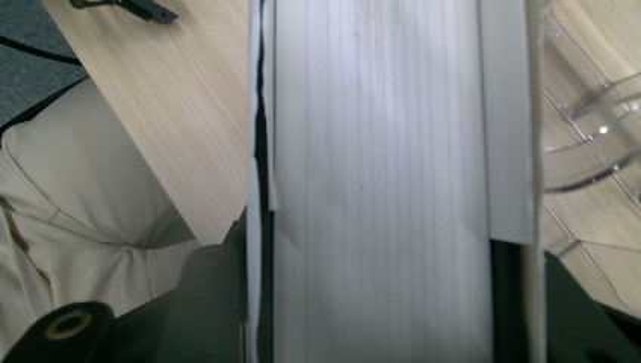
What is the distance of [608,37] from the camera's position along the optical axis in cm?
25.8

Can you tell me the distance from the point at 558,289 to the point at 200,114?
0.915 feet

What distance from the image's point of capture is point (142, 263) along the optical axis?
1.263 feet

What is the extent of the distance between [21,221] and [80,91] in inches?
6.00

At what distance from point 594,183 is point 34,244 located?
515 millimetres

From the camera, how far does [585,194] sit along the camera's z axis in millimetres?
256

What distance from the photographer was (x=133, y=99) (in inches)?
11.37

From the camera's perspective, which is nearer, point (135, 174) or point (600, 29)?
point (600, 29)

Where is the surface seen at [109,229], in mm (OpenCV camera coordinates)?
(-244, 56, 379)

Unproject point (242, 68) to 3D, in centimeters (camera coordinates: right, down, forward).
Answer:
(-6.7, -9.7, 28.3)

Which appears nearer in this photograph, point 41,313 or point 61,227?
point 41,313

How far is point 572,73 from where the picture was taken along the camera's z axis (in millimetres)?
259

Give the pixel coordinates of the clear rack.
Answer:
(588, 127)

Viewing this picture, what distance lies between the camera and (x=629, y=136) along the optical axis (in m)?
0.255

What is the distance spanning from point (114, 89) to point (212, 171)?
0.117m

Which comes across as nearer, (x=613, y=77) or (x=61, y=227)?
(x=613, y=77)

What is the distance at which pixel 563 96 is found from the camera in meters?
0.259

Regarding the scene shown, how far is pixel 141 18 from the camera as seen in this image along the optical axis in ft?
0.882
